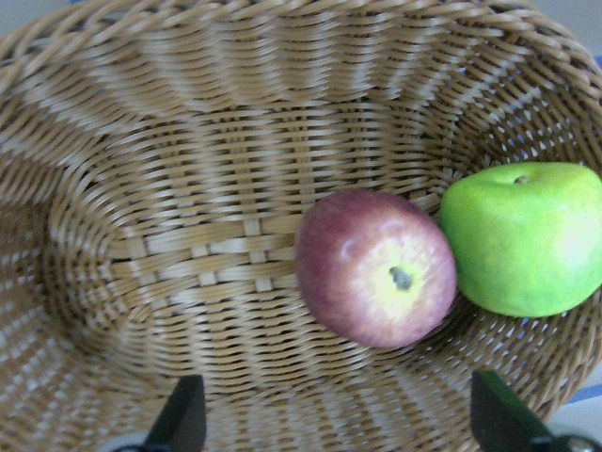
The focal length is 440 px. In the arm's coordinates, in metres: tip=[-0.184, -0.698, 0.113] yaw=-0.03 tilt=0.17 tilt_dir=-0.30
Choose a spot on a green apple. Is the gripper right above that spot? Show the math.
Green apple: at (521, 223)
Where the gripper would land: (297, 304)
Gap right in the image ≈ 0.088 m
Gap up in the image ≈ 0.052 m
Image right, in the arm's axes = (cos(yaw), sin(yaw)) = (cos(-0.03), sin(-0.03)) = (1.000, -0.030)
Image up, in the arm's axes = (-sin(yaw), cos(yaw)) = (0.030, 1.000)
Move = gap right × image right + gap up × image up = 0.088 × (1.000, -0.030) + 0.052 × (0.030, 1.000) = (0.090, 0.049) m
New position = tip + move = (-0.184, -0.698) + (0.090, 0.049) = (-0.094, -0.649) m
Length of the move = √(0.090² + 0.049²) = 0.102 m
Lined up (within 0.02 m)? 0.102 ≥ 0.02, so no
